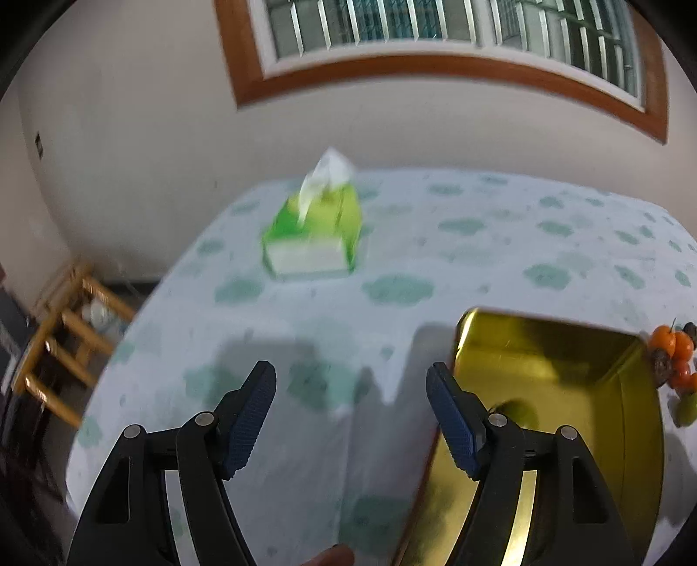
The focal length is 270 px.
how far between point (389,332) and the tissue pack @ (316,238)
About 0.118 m.
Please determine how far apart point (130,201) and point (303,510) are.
About 1.406 m.
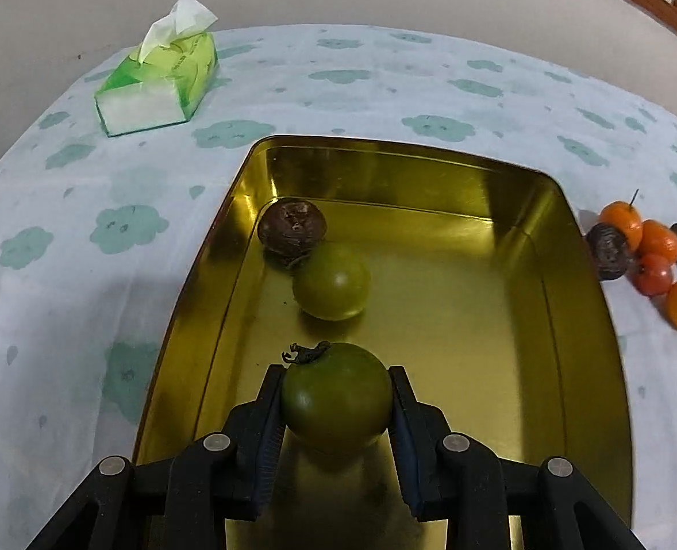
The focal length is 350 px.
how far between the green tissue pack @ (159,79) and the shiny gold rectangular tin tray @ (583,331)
About 0.355 m.
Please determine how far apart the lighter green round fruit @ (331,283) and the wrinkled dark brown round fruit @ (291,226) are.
About 0.045 m.
